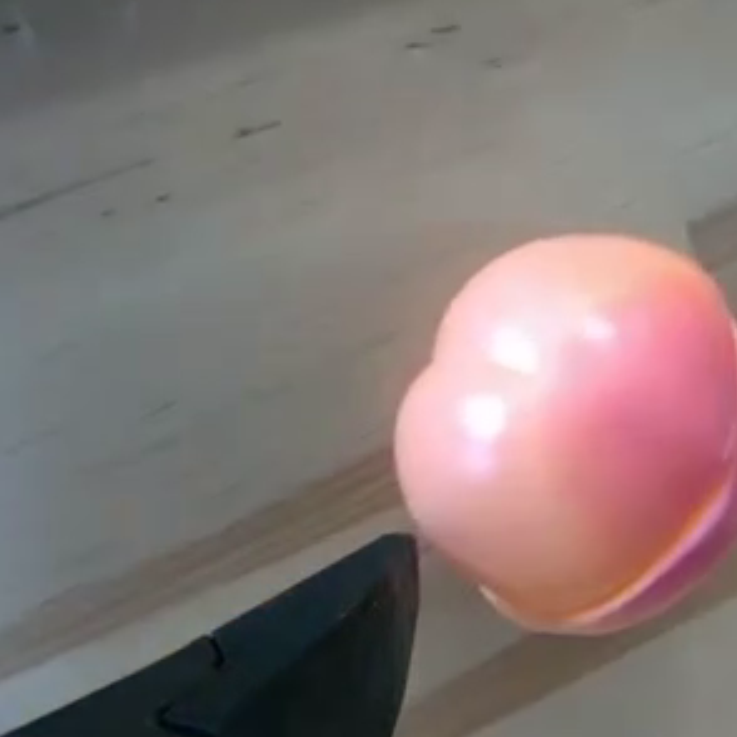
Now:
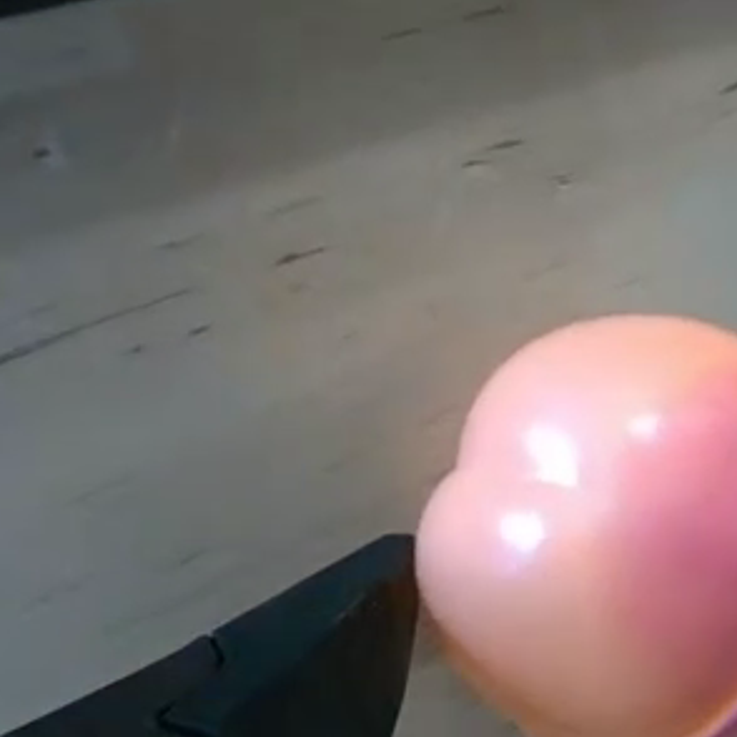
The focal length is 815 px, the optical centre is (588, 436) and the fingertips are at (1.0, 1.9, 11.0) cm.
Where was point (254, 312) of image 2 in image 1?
[212, 182]
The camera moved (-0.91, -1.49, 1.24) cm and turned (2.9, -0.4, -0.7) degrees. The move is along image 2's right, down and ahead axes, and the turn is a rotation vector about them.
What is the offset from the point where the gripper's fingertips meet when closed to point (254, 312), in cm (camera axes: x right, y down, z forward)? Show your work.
Match in image 1: (212, 182)
Lens distortion: small
With the camera's turn undone = (212, 182) rotated by (-2.9, 0.4, 0.7) degrees = (227, 223)
Parallax in y = 223 - 312 = -89 px
Pixels from centre = 223 - 436 = -213 px
Depth = (focal length * move down - pixels from centre * move ahead) / parallax = (815 * (-1.49) - (-213) * 1.24) / (-89) = (-1214.35 - (-264.12)) / (-89) = -950.23 / (-89) = 10.7 cm
Right of the camera = (x - centre x) * depth / focal length = (254 - 588) * 10.7 / 815 = -4.4 cm
Down from the camera = (y - centre y) * depth / focal length = (312 - 436) * 10.7 / 815 = -1.6 cm
Offset = (right, down, depth) - fingertips = (-4.4, -1.6, 10.7) - (1.0, 1.9, 11.0) = (-5.4, -3.5, -0.3) cm
Would closing now pinch that exact spot? no
